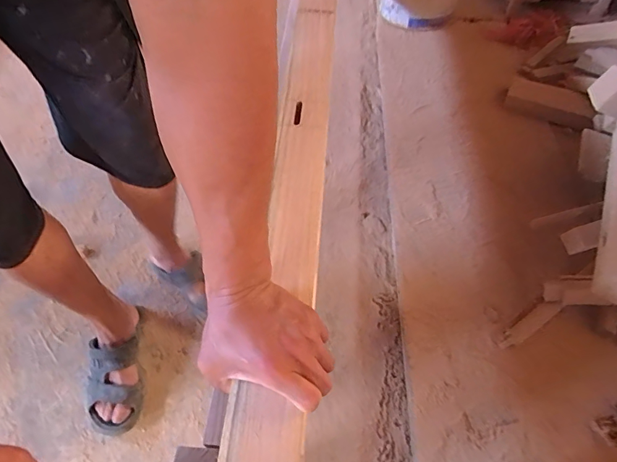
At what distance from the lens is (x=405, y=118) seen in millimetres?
1278

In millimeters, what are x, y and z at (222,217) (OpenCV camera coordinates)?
(-66, -10, 311)

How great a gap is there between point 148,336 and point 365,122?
912mm

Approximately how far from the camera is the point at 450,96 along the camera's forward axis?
4.594 ft

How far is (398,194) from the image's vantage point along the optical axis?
104.9cm

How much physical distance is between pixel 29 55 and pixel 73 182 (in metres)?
0.747

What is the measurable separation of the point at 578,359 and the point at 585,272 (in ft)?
0.551

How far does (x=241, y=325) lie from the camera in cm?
34.5

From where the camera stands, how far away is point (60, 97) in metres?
0.508

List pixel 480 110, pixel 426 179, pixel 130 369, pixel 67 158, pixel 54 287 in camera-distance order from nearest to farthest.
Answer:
pixel 54 287
pixel 130 369
pixel 426 179
pixel 67 158
pixel 480 110

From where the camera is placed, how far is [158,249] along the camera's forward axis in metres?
0.838

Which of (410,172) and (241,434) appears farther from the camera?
(410,172)

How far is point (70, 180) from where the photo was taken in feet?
3.786

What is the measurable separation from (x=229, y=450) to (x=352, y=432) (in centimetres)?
48.1

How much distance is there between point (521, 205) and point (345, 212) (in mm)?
445

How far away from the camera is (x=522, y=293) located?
0.833 m

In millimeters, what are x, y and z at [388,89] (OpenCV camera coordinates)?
(272, -475, 1397)

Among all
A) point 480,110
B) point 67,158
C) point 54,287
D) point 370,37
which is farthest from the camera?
point 370,37

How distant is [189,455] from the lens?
1.214 ft

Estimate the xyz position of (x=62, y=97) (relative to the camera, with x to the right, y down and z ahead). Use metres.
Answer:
(-0.300, -0.161, 0.506)

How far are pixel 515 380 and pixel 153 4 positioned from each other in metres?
0.804

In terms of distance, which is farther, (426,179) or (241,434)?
(426,179)

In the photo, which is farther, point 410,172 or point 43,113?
point 43,113
